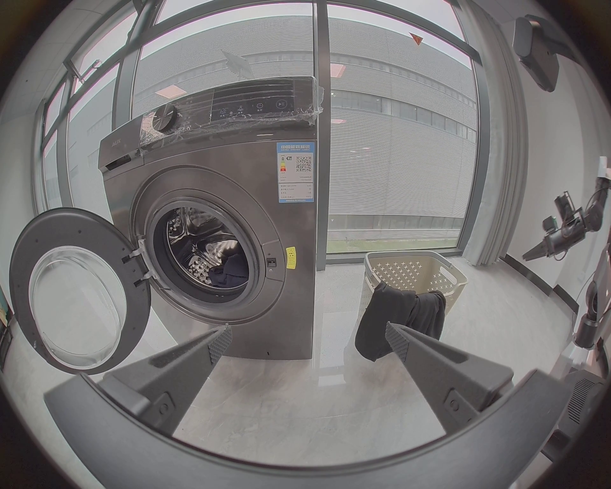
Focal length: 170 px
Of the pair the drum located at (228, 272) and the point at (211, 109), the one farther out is the drum located at (228, 272).
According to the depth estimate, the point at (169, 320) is 46.9 centimetres from the camera.
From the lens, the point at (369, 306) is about 47.1 centimetres away.
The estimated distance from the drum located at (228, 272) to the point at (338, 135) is 97.5 centimetres.
